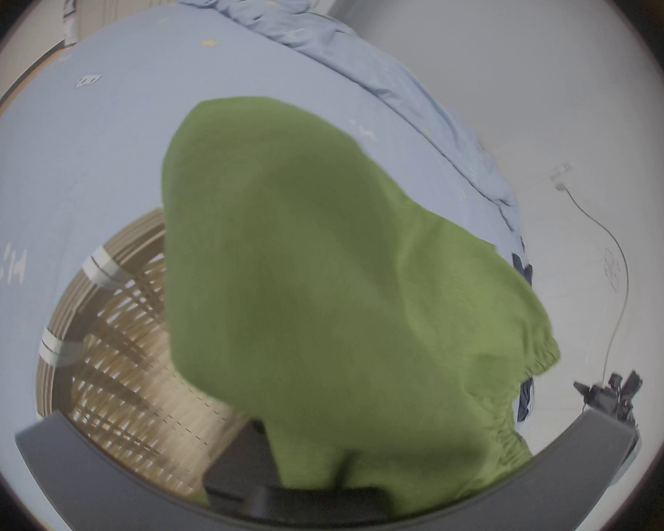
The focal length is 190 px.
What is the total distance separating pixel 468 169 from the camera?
48.6 centimetres

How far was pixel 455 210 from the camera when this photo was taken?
352 millimetres

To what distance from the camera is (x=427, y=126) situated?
1.302 feet

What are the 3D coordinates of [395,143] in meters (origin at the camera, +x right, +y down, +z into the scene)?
(0.114, -0.215, 0.294)

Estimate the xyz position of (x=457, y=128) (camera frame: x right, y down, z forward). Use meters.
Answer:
(0.396, -0.425, 0.453)

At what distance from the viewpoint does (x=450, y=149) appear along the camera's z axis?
1.455 feet

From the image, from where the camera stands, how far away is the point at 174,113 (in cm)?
11.4

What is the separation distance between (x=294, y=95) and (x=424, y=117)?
0.39 m

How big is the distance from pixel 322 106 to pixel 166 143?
206mm

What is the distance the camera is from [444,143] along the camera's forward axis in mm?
431

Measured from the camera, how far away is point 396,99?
342 millimetres

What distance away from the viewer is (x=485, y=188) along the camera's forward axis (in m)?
0.55

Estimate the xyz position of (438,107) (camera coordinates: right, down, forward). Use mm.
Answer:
(309, -449, 405)

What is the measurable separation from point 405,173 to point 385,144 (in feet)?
0.19

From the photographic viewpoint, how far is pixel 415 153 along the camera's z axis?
0.33 m
